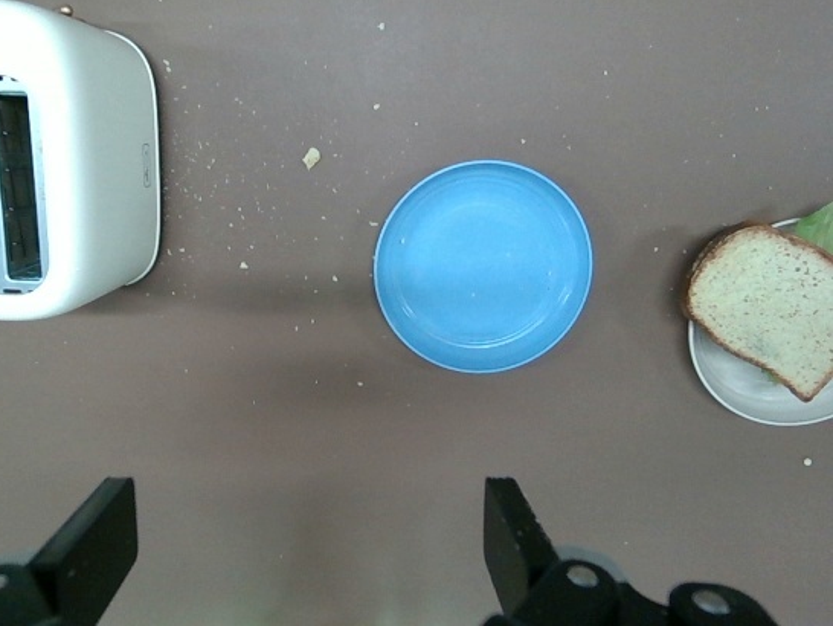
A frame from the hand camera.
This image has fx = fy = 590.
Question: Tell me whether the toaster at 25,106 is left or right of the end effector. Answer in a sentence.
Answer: With the gripper as reference, the toaster at 25,106 sits to the left.

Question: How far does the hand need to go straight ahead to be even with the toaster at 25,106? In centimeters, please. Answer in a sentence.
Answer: Along the tool axis, the toaster at 25,106 sits beyond the tool tip by 27.1 centimeters.

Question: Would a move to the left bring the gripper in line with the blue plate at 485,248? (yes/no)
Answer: no

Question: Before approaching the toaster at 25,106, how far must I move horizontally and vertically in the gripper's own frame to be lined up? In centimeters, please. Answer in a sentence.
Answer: To line the gripper up with the toaster at 25,106 in its own frame, it should move 22.3 centimeters left and 15.4 centimeters up.

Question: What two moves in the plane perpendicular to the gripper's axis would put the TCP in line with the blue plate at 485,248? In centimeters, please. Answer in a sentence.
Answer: The sideways and vertical offset from the gripper's axis to the blue plate at 485,248 is 13.8 centimeters right and 4.5 centimeters up.

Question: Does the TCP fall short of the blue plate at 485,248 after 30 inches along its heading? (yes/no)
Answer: no

